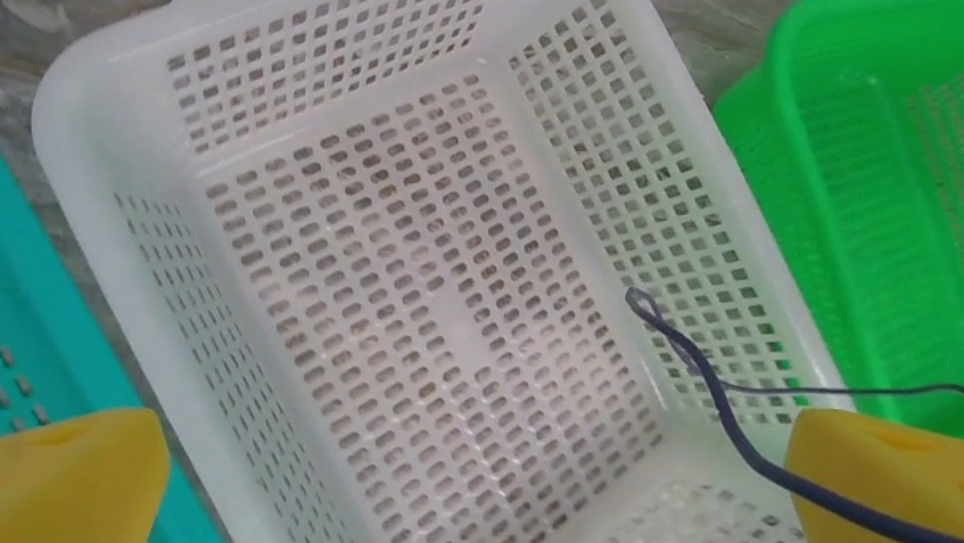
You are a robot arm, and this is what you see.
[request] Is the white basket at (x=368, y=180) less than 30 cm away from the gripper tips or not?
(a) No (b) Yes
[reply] b
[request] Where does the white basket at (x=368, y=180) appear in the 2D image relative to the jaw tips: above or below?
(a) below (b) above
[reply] b
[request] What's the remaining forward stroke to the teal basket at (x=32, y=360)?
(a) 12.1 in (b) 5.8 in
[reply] b
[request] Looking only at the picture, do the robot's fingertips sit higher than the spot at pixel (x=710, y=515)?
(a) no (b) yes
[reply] b
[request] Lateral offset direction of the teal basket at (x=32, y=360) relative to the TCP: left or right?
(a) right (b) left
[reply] b
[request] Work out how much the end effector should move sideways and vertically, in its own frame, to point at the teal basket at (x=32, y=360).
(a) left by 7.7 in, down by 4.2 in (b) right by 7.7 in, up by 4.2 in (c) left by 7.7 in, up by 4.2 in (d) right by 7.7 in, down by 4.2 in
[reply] a
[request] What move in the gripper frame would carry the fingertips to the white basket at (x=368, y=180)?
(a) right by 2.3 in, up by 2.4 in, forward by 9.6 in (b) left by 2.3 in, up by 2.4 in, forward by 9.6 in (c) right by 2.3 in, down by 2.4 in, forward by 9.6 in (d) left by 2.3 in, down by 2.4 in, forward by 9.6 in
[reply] d
